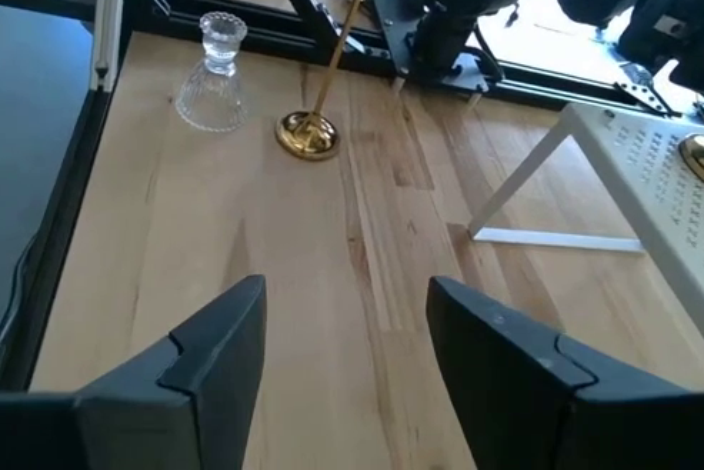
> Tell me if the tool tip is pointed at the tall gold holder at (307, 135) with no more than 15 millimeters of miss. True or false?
false
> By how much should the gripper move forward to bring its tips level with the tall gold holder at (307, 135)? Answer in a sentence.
Measured along the approach axis, the fingertips are short of the tall gold holder at (307, 135) by 352 millimeters.
